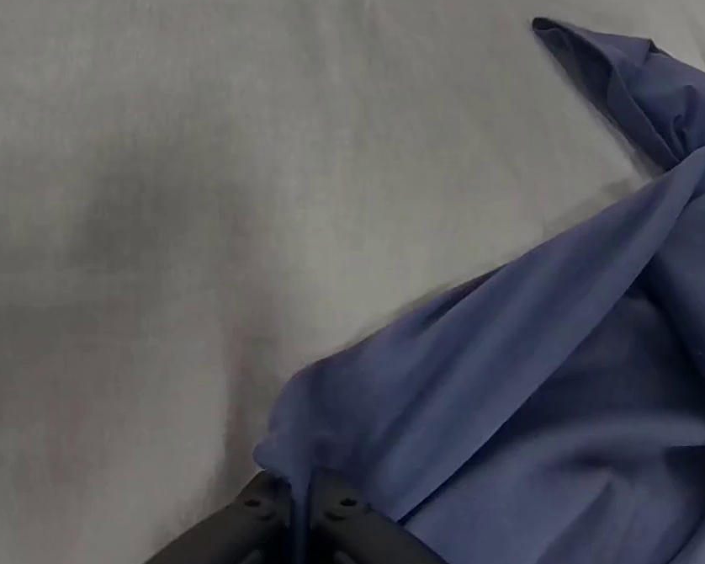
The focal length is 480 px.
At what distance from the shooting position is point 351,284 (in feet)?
0.477

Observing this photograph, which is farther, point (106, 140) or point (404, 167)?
point (404, 167)

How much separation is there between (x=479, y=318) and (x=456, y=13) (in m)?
0.170

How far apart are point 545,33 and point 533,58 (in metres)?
0.027

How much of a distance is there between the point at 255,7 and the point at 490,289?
151 millimetres

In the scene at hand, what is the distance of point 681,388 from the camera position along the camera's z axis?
0.155 metres

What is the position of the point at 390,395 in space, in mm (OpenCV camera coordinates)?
(10, 30, 125)

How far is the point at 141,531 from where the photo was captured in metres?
0.103

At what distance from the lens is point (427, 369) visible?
12.8 centimetres

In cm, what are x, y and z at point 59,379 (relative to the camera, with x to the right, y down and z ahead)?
(-7.8, 2.7, 11.0)

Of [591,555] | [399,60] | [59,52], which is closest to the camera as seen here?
[591,555]

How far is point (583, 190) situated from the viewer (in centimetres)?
19.4

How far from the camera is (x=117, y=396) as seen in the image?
0.114 metres

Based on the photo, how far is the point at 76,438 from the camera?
0.349ft

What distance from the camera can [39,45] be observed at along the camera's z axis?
14.5 cm

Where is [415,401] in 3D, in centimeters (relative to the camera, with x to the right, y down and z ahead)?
(1.7, 3.2, 12.4)

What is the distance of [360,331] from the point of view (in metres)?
0.141

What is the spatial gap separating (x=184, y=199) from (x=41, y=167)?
50mm

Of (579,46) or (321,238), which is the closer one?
(321,238)

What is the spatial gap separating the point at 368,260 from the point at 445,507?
0.253 feet

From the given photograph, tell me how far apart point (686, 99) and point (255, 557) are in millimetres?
294

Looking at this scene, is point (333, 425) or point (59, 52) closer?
point (333, 425)

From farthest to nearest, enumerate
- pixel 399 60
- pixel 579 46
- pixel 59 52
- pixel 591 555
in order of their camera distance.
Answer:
pixel 579 46 → pixel 399 60 → pixel 59 52 → pixel 591 555
